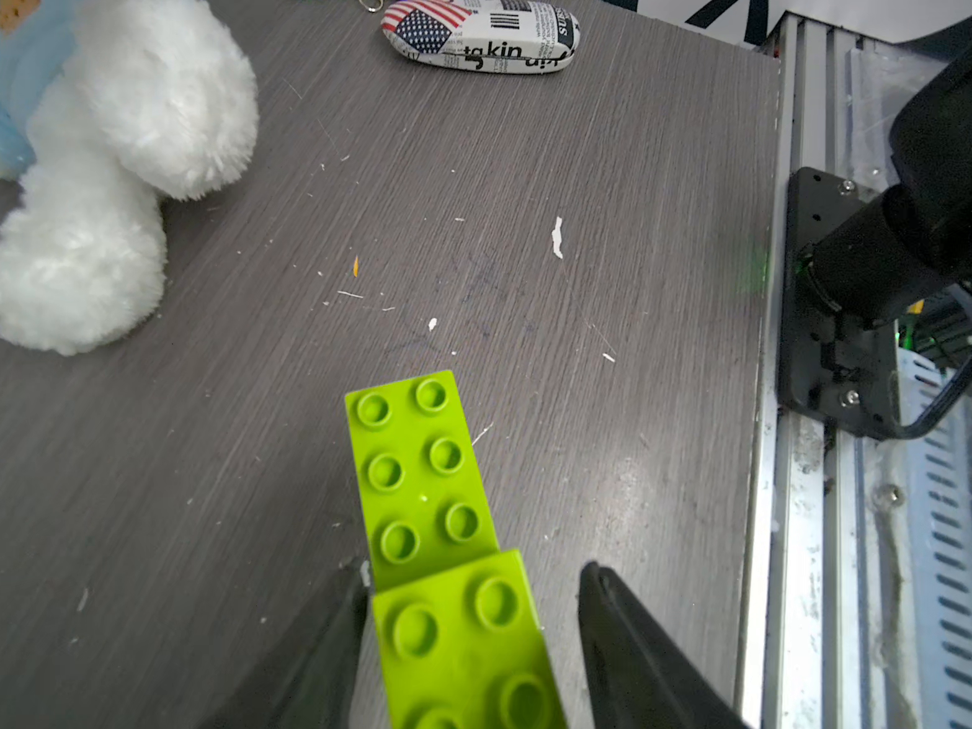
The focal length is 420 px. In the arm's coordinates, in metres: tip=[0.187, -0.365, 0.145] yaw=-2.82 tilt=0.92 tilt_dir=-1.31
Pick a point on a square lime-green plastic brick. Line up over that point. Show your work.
Square lime-green plastic brick: pixel (466, 668)
Spot straight below the gripper: (463, 594)
Offset right in the picture ≈ 0.000 m
Offset up in the picture ≈ -0.012 m
Picture right, in the arm's axes = (cos(yaw), sin(yaw)) = (cos(-2.82), sin(-2.82)) = (-0.949, -0.316)
Picture up, in the arm's axes = (-sin(yaw), cos(yaw)) = (0.316, -0.949)
Move = offset right * picture right + offset up * picture up = 0.000 * (-0.949, -0.316) + (-0.012) * (0.316, -0.949) = (-0.004, 0.011) m
Target = tip + move = (0.187, -0.365) + (-0.004, 0.011) = (0.183, -0.354) m
Length of the move = sqrt((-0.004)^2 + 0.011^2) = 0.012 m
Lined up before the move (within 0.02 m)? 0.012 < 0.02, so yes
